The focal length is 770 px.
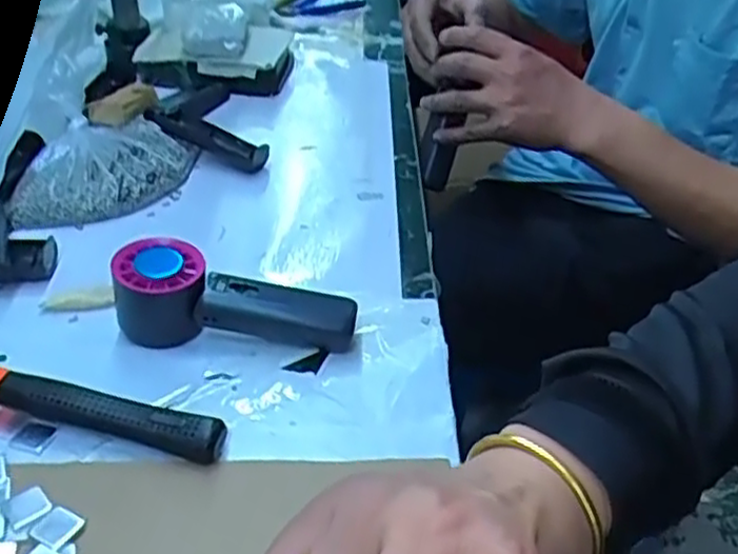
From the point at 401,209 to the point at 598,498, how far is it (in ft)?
1.37

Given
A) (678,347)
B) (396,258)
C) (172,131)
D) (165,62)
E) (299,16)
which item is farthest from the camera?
(299,16)

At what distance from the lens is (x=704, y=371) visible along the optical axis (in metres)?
0.32

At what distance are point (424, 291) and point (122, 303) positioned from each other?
0.21 meters

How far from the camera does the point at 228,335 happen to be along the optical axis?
1.684 feet

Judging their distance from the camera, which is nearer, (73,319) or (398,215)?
(73,319)

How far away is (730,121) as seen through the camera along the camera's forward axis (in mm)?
741

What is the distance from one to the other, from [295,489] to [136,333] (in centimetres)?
16.2

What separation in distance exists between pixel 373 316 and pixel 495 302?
394mm

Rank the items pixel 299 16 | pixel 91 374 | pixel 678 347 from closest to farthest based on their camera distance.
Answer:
pixel 678 347 → pixel 91 374 → pixel 299 16

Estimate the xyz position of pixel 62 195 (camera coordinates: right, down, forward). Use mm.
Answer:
(-244, -65, 626)

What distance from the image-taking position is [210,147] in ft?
2.30

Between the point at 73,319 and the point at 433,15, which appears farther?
the point at 433,15

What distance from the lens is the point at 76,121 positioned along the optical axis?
0.70 meters

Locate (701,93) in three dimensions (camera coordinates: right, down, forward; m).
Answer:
(0.331, -0.183, 0.747)

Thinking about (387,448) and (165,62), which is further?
(165,62)

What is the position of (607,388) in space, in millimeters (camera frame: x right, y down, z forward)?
(101, 47, 321)

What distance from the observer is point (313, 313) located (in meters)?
0.51

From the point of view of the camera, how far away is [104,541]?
0.39 metres

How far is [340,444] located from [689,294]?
0.21 metres

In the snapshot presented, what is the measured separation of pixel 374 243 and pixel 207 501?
0.28 meters

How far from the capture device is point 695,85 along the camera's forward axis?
74.4 cm

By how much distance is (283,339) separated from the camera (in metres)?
0.51
